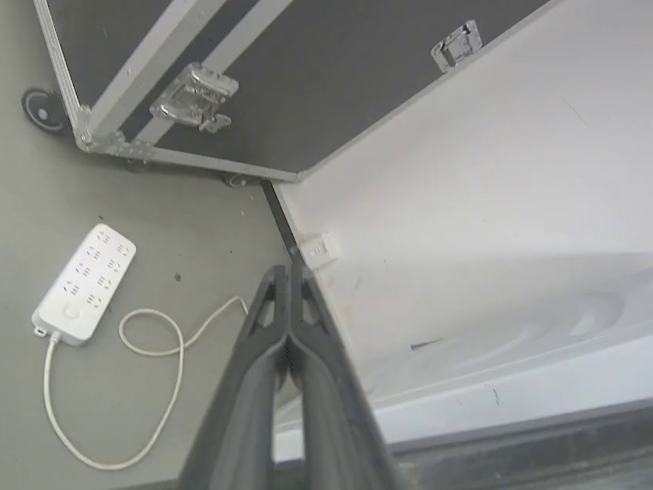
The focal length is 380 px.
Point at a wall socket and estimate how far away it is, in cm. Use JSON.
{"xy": [68, 313], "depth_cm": 64.8}
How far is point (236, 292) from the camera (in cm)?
101.1
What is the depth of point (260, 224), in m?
1.253
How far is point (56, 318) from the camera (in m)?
0.630
